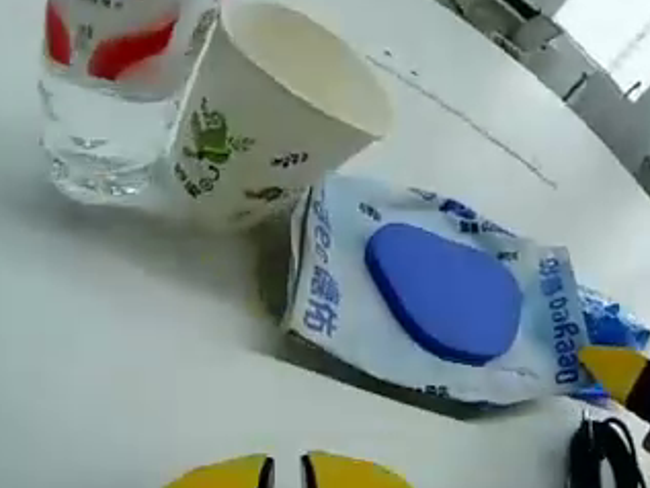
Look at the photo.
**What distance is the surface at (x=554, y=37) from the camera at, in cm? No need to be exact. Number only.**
263

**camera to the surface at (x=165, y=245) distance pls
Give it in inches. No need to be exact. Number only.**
7

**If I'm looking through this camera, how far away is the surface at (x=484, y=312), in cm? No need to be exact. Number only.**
23

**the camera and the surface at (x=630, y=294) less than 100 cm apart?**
Yes.

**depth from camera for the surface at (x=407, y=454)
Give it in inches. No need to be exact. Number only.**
7

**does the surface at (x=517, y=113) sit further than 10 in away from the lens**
Yes.

